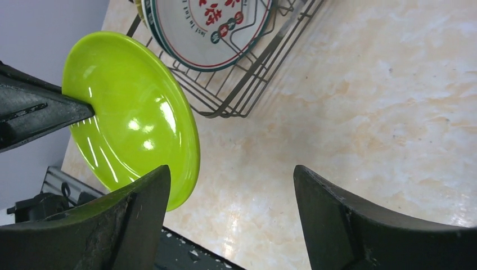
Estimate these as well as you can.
**Work out how far left or right the white plate @ (193, 22) is from the claw. (Unit: inches) Round it.**
2 inches to the left.

